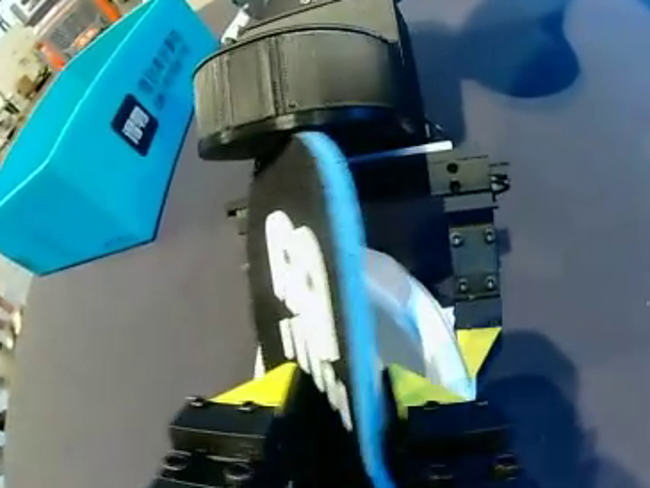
> Which is farther from the spot the photo was taken from, pixel (196, 59) or pixel (291, 383)?
pixel (196, 59)
> Is it the case that pixel (317, 123) is closer to the camera than pixel (216, 241)?
Yes
> Where along the depth axis is pixel (629, 22), counting from the camera in m? Just the number.
0.233
> Roughly how far is pixel (196, 59) from pixel (291, 383) in the actual scene in m? Just the number.
0.510
> So how far away from us is pixel (633, 232) in this picture in m? Just the number.
0.174
> What distance separates pixel (565, 184) from the camera in m? Just the number.
0.209
> what is distance between pixel (629, 22) and pixel (565, 184)
In m, please. Just the number.
0.235
